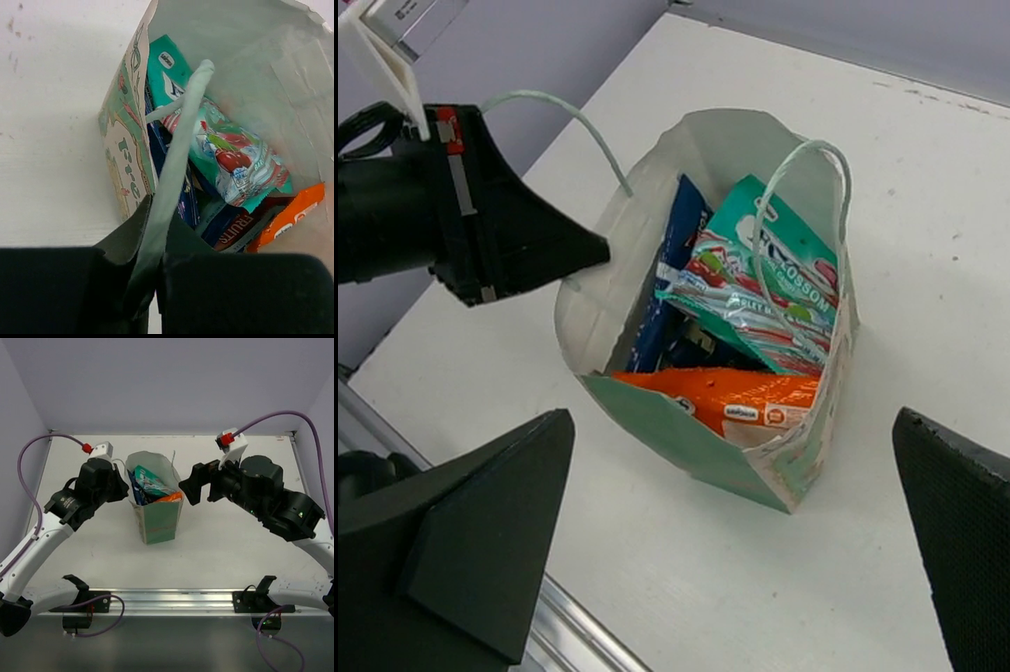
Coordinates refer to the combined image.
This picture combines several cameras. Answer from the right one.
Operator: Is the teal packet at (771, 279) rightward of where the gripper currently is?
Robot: Yes
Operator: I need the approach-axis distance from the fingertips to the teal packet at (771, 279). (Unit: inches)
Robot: 8.4 inches
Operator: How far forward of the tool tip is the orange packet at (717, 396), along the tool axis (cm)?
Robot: 10.8 centimeters
